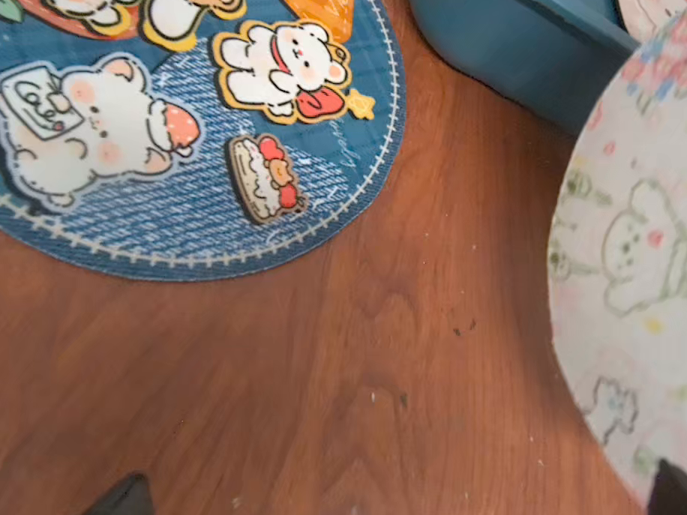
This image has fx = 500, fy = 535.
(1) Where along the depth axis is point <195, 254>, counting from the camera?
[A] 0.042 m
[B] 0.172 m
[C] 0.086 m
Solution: [B] 0.172 m
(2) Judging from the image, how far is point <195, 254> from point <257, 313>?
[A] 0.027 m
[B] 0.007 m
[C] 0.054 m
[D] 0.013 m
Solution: [A] 0.027 m
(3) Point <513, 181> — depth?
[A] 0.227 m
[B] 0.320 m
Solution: [A] 0.227 m
